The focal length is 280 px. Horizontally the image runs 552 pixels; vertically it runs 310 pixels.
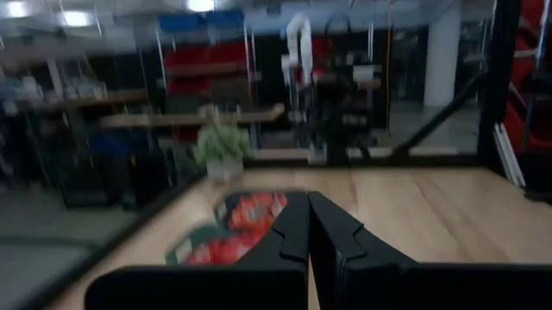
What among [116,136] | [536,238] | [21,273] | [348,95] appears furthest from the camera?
[116,136]

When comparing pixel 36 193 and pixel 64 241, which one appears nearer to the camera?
pixel 64 241

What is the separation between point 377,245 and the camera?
0.212ft

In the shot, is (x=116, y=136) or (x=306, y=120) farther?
(x=116, y=136)

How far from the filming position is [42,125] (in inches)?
121.09

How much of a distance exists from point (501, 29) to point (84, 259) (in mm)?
910

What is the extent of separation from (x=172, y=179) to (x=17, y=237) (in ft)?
3.994

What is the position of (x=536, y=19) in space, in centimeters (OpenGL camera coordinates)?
(124.3, 66.8, -133.7)

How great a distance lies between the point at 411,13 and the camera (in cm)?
417.2

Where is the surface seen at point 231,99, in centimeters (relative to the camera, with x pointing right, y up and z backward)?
(-52.2, 65.5, -313.6)

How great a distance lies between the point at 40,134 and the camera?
3037mm

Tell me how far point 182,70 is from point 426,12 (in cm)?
368.1

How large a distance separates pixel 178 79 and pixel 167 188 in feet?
6.111

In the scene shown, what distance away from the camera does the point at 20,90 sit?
9.743 feet

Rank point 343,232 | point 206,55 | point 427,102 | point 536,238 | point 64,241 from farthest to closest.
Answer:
point 427,102, point 206,55, point 64,241, point 536,238, point 343,232

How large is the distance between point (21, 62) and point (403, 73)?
5.419 meters

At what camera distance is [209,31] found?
11.756 feet

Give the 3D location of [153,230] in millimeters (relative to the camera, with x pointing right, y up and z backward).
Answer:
(-225, -132, -505)

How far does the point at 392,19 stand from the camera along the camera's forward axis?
4.210 m

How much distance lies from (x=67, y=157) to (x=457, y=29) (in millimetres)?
5232

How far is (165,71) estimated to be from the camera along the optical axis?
372.7 centimetres

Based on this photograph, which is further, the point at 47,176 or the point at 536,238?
the point at 47,176

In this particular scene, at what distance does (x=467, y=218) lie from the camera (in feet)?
1.528
